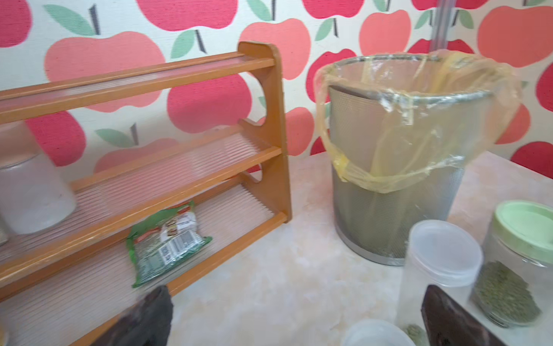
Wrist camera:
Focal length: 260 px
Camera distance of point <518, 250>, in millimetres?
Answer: 255 millimetres or so.
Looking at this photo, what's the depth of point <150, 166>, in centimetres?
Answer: About 42.9 centimetres from the camera.
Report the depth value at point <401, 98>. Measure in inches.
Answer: About 9.7 inches from the camera.
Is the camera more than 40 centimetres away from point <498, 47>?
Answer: yes
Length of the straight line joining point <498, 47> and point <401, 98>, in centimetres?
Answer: About 63.1 centimetres apart.
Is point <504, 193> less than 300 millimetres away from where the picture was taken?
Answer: no
